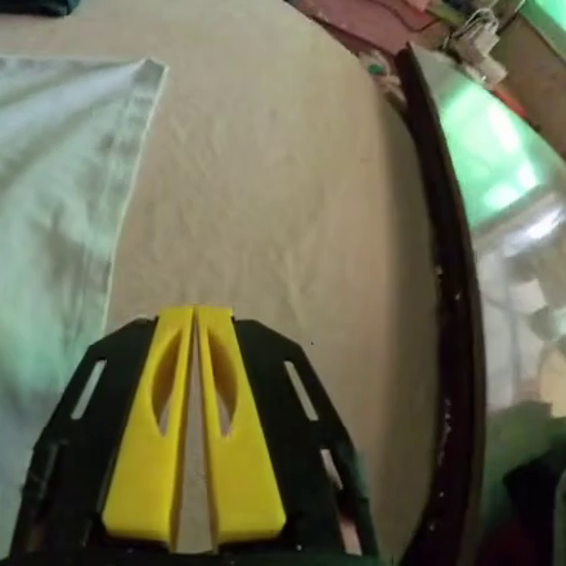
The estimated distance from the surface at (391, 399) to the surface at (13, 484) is 22.7 centimetres.
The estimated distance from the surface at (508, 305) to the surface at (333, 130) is 20.4 centimetres.
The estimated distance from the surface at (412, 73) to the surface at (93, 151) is 37.7 centimetres.
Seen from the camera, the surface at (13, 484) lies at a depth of 12.1 centimetres.
